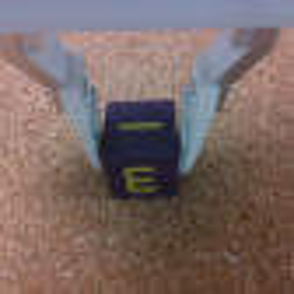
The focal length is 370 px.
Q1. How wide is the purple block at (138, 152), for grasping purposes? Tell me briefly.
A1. Width-wise, the purple block at (138, 152) comes in at 0.034 meters.

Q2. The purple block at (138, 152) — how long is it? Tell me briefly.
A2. Physically, the purple block at (138, 152) is about 0.049 meters in length.

